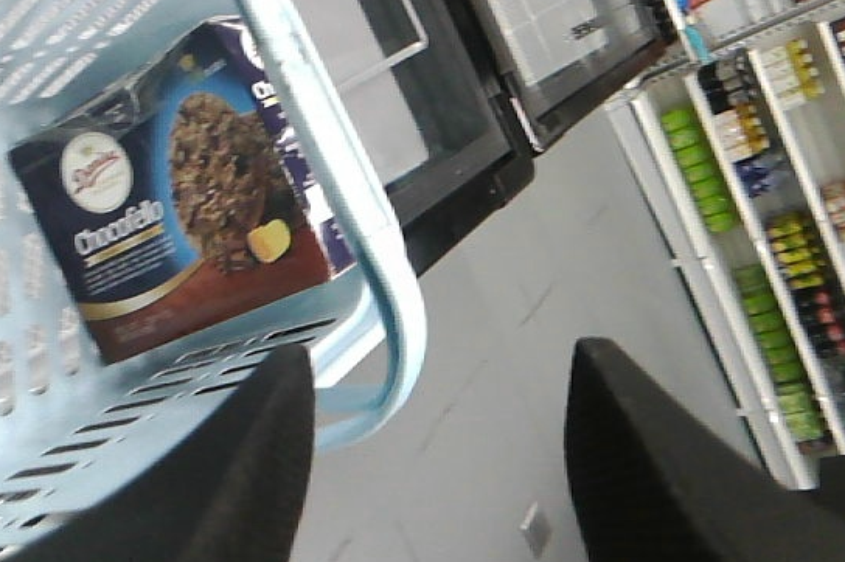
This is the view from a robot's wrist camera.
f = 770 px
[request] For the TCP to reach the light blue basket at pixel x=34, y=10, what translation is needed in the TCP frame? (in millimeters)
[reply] 152 to the left, 31 up, 201 forward
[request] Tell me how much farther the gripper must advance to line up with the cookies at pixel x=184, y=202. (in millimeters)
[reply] 225
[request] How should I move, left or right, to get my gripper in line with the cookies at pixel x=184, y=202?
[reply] left
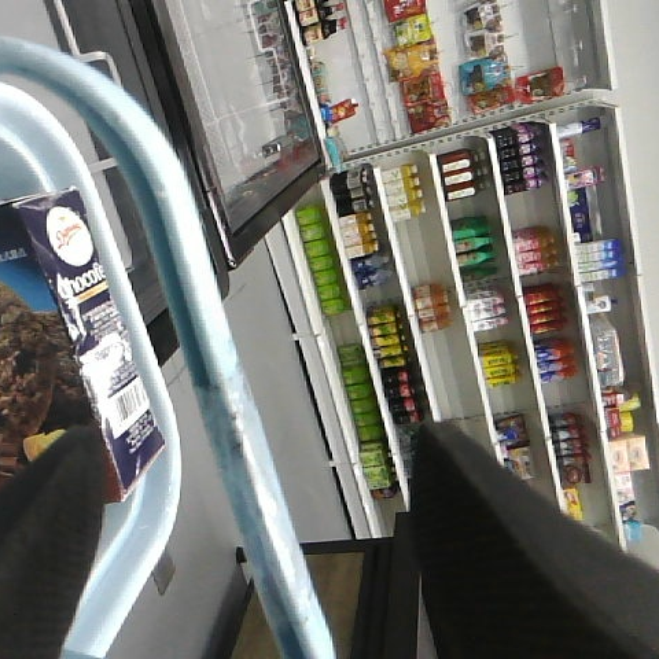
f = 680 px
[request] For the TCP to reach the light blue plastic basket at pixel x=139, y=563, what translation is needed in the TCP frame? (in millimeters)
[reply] 48 to the left, 131 down, 119 forward
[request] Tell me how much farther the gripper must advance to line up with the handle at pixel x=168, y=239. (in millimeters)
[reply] 17
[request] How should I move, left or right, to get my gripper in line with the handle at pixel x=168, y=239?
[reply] left
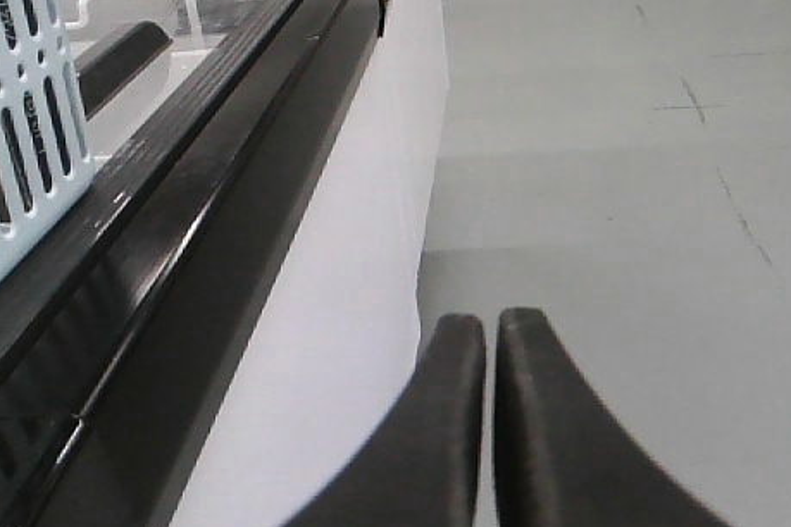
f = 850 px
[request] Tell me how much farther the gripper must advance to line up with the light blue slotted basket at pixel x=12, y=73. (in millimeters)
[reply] 224
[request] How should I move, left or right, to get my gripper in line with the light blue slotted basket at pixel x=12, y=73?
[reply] left
